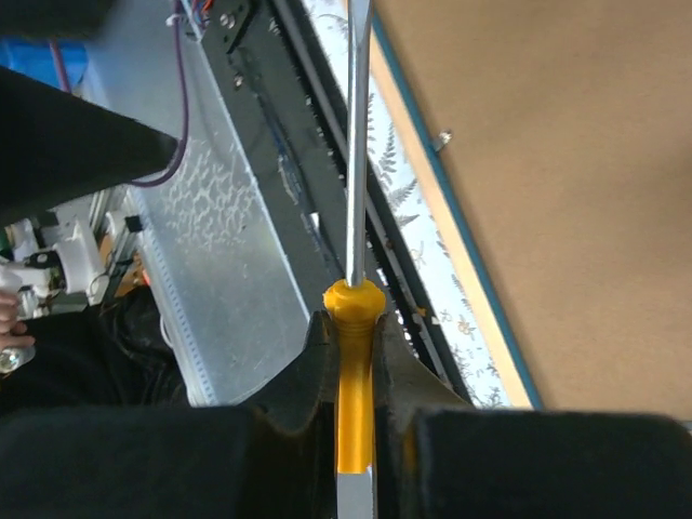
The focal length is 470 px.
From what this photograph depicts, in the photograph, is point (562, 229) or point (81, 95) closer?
point (562, 229)

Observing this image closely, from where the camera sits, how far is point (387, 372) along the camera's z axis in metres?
0.09

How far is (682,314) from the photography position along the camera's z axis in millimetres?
216

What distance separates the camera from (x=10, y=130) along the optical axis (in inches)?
6.76

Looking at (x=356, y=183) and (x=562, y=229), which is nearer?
(x=356, y=183)

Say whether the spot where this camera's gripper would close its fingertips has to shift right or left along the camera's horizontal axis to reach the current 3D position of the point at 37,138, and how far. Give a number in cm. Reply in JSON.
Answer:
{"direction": "left", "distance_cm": 11.6}

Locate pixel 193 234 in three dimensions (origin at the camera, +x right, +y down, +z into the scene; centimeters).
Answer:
(-20.8, -3.5, 64.5)

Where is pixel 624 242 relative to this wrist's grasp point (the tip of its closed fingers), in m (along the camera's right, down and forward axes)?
(0.136, -0.028, 0.080)

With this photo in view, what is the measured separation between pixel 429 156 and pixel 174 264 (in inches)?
21.11

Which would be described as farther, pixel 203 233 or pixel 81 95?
pixel 81 95

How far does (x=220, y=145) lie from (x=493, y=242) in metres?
0.36

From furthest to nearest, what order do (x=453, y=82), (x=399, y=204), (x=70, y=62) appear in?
1. (x=70, y=62)
2. (x=399, y=204)
3. (x=453, y=82)

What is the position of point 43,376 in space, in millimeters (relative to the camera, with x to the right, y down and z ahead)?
(-627, 244, 980)

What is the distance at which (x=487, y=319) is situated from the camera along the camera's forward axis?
0.975ft

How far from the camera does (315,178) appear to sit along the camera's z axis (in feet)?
1.37

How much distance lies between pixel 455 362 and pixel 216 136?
36.5 cm

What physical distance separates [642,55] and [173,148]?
207 mm

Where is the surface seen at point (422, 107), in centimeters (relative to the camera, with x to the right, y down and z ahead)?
(5.0, -10.0, 30.6)

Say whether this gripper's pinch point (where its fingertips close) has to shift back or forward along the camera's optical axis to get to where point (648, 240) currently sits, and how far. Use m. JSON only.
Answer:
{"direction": "forward", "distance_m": 0.071}

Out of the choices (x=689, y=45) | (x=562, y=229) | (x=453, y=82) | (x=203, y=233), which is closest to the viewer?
(x=689, y=45)

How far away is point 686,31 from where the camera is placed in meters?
0.19

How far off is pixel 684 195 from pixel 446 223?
0.437ft

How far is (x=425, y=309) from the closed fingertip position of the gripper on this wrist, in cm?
21.3

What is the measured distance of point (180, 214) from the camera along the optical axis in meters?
0.66

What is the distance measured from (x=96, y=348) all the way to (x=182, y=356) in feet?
1.22

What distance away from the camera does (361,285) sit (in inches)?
5.32

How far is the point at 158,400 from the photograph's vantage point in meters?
1.03
